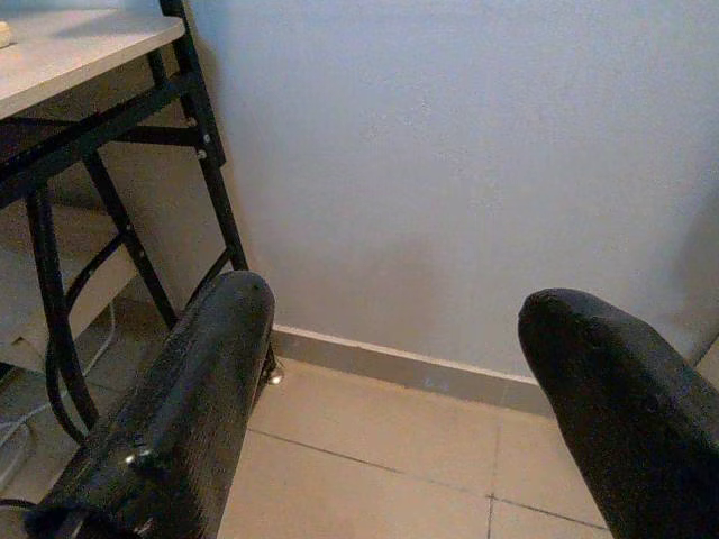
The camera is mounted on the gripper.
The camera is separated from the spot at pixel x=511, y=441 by 84 cm.
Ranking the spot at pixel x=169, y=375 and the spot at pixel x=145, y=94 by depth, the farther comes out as the spot at pixel x=145, y=94.
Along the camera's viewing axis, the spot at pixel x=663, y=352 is 7 cm out.
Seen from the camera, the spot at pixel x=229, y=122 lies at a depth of 65 cm.
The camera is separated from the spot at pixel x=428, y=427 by 87 cm.
